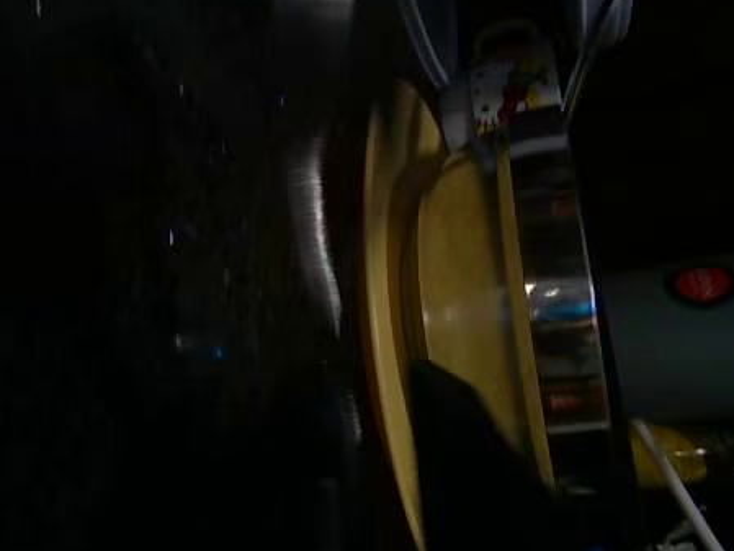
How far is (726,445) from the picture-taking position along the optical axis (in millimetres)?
568

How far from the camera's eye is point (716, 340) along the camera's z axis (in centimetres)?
46.8

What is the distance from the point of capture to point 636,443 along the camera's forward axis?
0.577 meters

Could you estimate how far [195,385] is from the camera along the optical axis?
0.101 metres

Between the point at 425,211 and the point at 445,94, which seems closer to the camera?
the point at 425,211

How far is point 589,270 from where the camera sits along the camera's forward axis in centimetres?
23.1

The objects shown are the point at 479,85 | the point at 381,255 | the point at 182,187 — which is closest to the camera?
the point at 182,187

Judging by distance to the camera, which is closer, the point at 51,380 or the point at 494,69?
the point at 51,380

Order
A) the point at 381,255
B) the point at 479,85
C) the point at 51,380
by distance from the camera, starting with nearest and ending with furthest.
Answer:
the point at 51,380
the point at 381,255
the point at 479,85

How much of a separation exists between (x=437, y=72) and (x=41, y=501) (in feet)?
1.218

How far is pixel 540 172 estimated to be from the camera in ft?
0.815

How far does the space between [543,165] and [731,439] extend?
43.2 cm

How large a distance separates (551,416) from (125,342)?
187mm

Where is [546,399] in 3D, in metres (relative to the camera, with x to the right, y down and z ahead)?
(0.063, 0.044, 0.239)

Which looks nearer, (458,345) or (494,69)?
(458,345)

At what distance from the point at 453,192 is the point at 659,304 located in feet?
0.971

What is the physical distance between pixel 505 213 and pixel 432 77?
0.186 meters

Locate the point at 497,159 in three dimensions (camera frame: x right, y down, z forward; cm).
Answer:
(4.9, -4.4, 25.6)

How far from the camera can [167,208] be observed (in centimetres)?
10.2

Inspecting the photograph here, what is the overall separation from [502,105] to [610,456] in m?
0.288

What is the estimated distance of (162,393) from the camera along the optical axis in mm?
92

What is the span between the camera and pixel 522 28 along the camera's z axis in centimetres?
49.9

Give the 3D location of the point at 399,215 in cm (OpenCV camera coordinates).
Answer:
(1.2, -2.4, 26.0)
